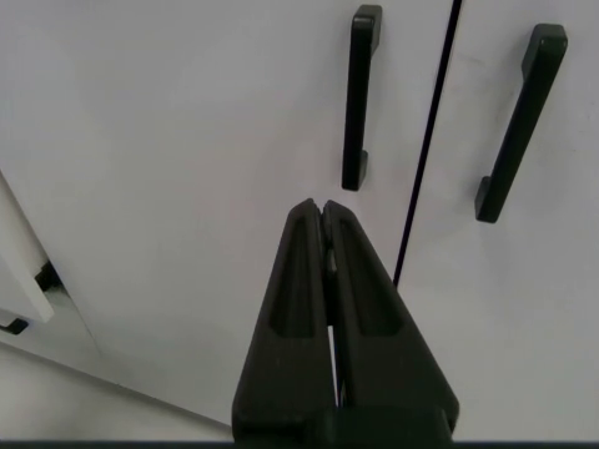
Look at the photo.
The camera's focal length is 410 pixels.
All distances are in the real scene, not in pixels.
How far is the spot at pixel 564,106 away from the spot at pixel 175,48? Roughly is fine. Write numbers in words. nineteen centimetres
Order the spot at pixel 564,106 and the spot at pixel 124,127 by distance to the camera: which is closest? the spot at pixel 564,106
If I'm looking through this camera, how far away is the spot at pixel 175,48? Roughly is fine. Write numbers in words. twenty-two centimetres
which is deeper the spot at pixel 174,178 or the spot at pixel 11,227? the spot at pixel 11,227
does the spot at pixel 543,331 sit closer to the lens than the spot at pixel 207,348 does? yes
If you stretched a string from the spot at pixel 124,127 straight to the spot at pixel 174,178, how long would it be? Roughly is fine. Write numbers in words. five centimetres
